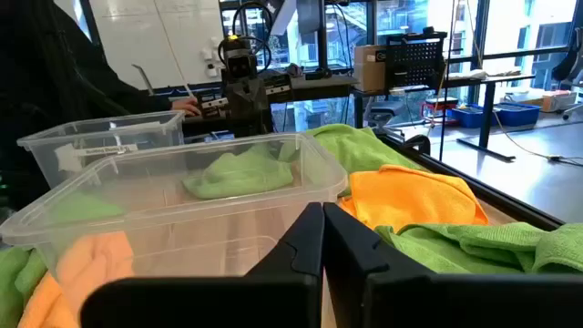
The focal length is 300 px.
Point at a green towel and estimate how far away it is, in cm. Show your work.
Pixel: (248, 173)
Edge pixels: (187, 190), (283, 161)
Apparent size = √((283 − 187)² + (190 − 161)²) = 100 px
Actual size ≈ 12.8 cm
Distance from the camera = focal length × actual size / apparent size = 300 × 12.8 / 100 = 38.4 cm
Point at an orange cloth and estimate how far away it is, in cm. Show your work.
Pixel: (404, 196)
Edge pixels: (342, 198), (475, 198)
Apparent size = 475 − 342 = 133 px
Actual size ≈ 18.7 cm
Distance from the camera = focal length × actual size / apparent size = 300 × 18.7 / 133 = 42.2 cm
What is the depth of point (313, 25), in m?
1.290
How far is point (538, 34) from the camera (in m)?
4.415
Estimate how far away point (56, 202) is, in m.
0.255
